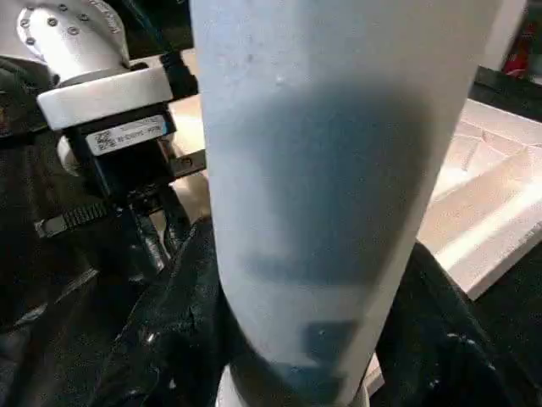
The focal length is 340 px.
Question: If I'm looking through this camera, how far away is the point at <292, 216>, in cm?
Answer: 5.2

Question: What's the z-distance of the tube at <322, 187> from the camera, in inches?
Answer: 1.9

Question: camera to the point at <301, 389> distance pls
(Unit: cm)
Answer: 7.5

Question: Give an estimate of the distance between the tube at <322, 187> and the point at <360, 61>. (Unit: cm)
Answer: 1.7

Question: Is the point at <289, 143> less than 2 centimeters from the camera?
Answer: No

